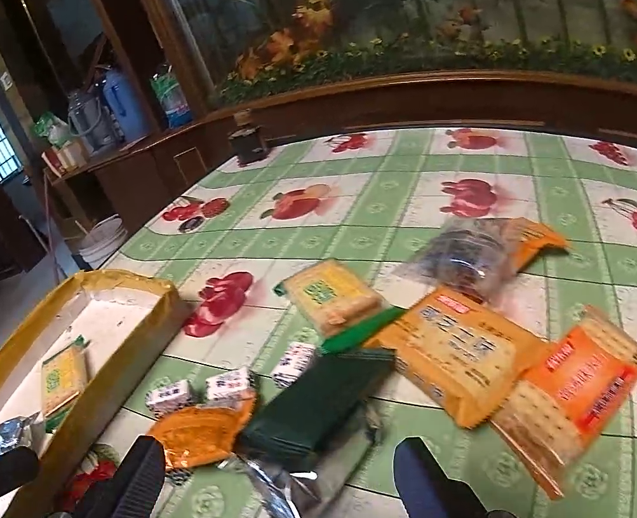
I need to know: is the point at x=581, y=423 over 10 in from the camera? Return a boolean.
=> False
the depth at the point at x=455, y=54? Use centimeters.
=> The point at x=455, y=54 sits about 108.5 cm away.
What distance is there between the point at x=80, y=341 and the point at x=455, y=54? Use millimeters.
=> Looks like 1261 mm.
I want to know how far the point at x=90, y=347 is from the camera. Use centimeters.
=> Around 34.6 cm.
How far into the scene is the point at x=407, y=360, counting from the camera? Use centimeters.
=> Roughly 22.0 cm.
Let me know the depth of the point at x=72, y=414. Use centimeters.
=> About 22.4 cm.
